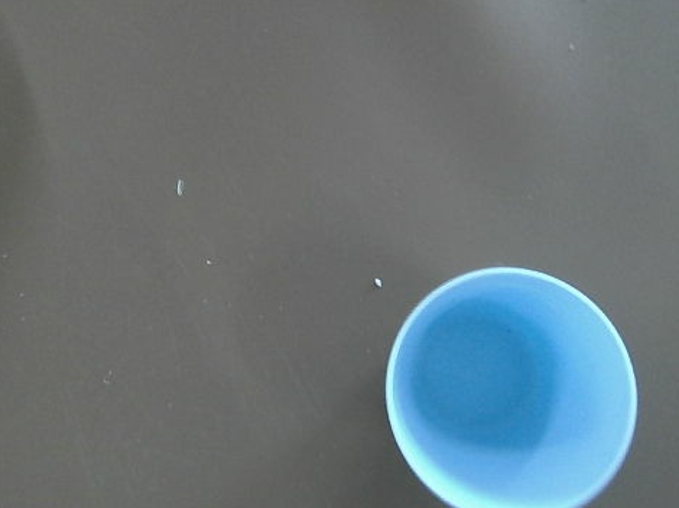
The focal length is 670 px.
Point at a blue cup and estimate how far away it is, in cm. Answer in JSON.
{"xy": [512, 381], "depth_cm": 29.0}
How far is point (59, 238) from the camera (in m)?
0.307
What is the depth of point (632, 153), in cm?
30.1
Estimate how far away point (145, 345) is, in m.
0.299
